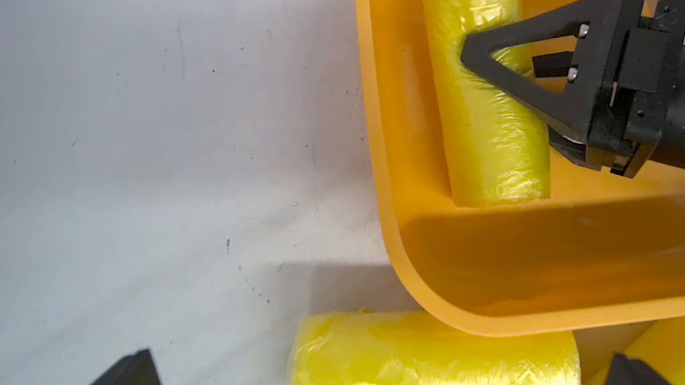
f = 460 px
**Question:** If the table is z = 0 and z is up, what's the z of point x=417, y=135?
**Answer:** It's 0 millimetres up.

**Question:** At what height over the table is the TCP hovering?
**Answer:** The tips are 172 millimetres up.

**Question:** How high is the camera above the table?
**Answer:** The camera is at 278 millimetres.

